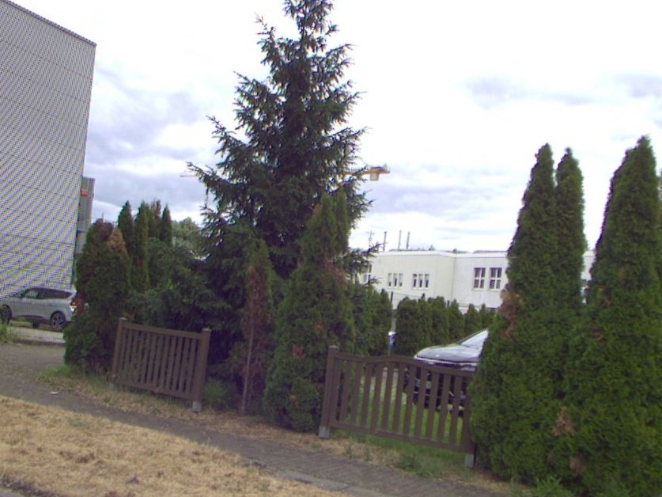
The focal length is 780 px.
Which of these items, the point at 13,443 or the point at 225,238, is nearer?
the point at 13,443

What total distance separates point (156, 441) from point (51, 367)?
326 inches

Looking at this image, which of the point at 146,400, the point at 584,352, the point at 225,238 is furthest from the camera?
the point at 225,238

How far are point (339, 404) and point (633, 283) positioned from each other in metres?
3.80

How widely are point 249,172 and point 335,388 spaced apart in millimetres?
4564

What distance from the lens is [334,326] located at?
33.0ft

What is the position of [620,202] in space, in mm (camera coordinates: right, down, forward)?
(2942, -436, 8250)

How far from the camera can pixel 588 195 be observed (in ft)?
29.0

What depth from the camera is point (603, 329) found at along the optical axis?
800 cm

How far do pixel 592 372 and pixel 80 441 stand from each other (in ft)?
16.6

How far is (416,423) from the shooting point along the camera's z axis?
35.6 ft

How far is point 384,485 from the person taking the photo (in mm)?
7590

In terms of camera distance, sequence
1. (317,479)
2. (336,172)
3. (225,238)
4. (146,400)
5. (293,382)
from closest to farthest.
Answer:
(317,479), (293,382), (146,400), (225,238), (336,172)

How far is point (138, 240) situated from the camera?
1578cm

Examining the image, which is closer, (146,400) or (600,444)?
(600,444)

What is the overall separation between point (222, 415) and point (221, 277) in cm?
286

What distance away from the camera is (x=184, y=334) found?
466 inches

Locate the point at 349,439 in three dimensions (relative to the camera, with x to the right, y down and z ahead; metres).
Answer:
(0.24, 2.31, 9.67)

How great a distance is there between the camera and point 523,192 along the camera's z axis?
8766 mm

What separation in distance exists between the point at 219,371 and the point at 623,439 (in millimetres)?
6078

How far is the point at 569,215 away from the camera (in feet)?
28.5

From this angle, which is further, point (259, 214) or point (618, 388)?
point (259, 214)

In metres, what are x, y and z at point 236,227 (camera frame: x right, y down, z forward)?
(-1.46, -0.30, 12.03)
